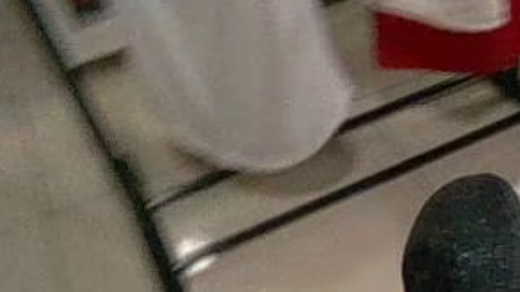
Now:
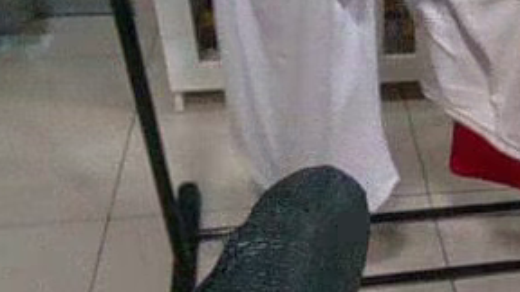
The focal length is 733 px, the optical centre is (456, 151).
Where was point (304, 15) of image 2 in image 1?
out of view
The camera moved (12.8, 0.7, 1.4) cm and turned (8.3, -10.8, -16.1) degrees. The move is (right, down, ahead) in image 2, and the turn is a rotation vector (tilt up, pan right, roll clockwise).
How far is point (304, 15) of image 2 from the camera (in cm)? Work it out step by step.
Same point in image 1: out of view, so can't triangulate
Depth by eye ≈ 80.7 cm
